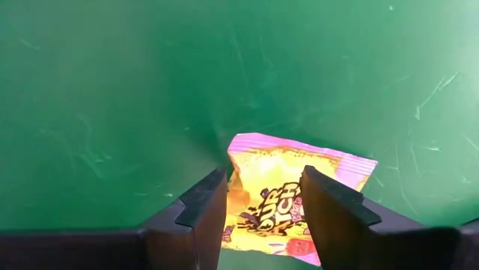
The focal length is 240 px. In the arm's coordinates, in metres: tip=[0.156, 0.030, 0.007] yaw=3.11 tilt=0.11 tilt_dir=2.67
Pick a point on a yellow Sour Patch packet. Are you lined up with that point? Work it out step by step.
Yellow Sour Patch packet: pixel (288, 202)
Going straight down, the gripper lands at: (265, 169)
Gap right in the picture ≈ 0.013 m
Gap up in the picture ≈ -0.021 m
Picture right, in the arm's axes = (cos(yaw), sin(yaw)) = (cos(3.11), sin(3.11)) = (-1.000, 0.032)
Picture up, in the arm's axes = (-sin(yaw), cos(yaw)) = (-0.032, -1.000)
Move = gap right × picture right + gap up × picture up = 0.013 × (-1.000, 0.032) + (-0.021) × (-0.032, -1.000) = (-0.012, 0.021) m
Goal = tip + move = (0.156, 0.030) + (-0.012, 0.021) = (0.144, 0.051) m
Length of the move = √((-0.012)² + 0.021²) = 0.024 m
Lined up (within 0.02 m)? 0.024 ≥ 0.02, so no
